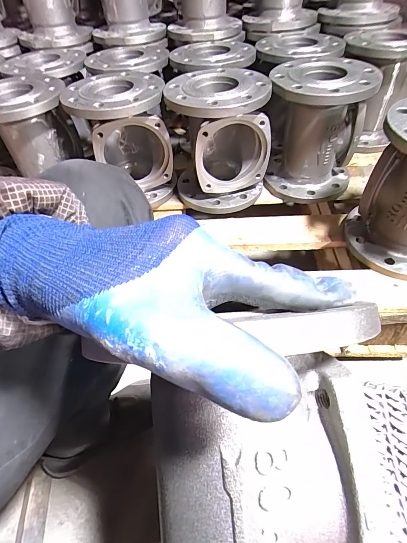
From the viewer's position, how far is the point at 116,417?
1.689 feet

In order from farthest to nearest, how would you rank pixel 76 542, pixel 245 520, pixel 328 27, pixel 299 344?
pixel 328 27 → pixel 76 542 → pixel 245 520 → pixel 299 344

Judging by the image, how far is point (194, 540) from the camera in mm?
172

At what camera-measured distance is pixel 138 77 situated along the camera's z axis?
2.025ft

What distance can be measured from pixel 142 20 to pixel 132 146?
1.118 feet

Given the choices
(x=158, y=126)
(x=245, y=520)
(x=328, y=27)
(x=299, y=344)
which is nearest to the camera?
(x=299, y=344)

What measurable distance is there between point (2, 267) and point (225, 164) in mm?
640

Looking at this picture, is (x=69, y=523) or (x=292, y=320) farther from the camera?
(x=69, y=523)

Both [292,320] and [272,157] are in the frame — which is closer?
[292,320]

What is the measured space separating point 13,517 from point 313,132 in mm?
836

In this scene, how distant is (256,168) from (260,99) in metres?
0.15

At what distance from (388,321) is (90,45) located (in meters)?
0.94

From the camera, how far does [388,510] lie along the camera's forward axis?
313 mm

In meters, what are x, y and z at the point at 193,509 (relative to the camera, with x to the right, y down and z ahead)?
(-0.006, 0.132, 0.173)

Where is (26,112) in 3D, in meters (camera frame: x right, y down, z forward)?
(-0.314, -0.282, 0.552)

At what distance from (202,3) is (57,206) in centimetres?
92.8

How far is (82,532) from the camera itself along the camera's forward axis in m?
0.47

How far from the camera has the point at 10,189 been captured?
0.528 feet

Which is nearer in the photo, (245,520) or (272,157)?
(245,520)

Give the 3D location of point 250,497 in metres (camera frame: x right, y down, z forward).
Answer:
(0.025, 0.119, 0.164)

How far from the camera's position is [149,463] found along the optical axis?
0.52 m

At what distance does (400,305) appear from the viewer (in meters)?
0.49

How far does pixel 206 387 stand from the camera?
0.11 metres
